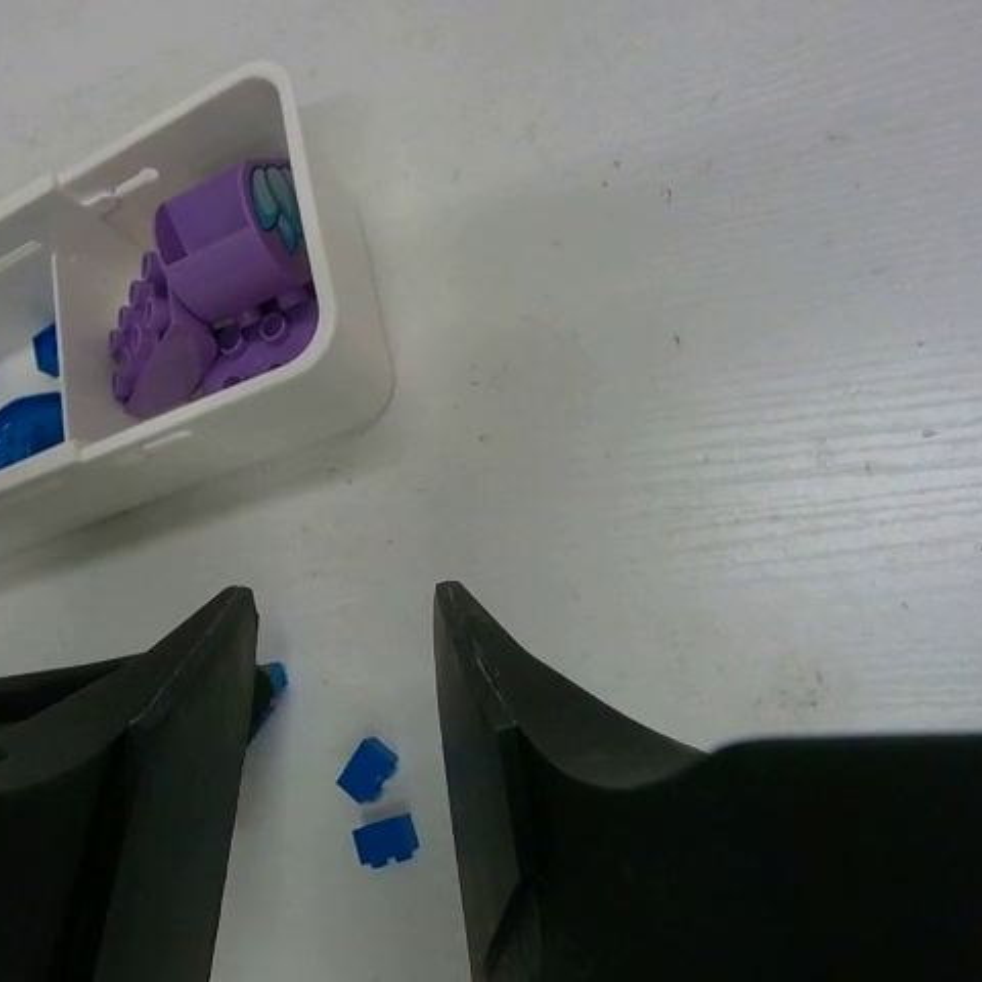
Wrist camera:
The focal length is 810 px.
The white three-compartment plastic tray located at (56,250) is to the right of the end effector, true? Yes or no? No
Advance the TCP 300mm along its approach direction: would it remain short of the white three-compartment plastic tray? Yes or no? No
